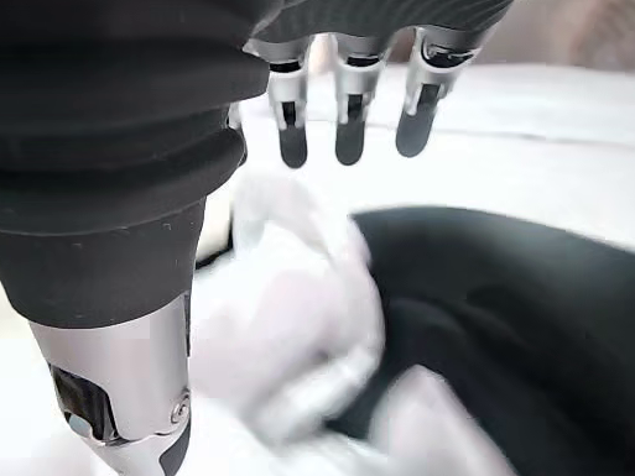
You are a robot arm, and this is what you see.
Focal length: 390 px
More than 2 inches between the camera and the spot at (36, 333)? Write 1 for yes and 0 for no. 1
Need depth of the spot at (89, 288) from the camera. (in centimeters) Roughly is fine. 6
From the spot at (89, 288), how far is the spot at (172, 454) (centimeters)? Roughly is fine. 5
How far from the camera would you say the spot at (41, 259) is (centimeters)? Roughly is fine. 6
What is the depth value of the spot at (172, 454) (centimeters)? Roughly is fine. 9
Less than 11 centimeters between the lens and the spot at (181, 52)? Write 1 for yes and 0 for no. 1
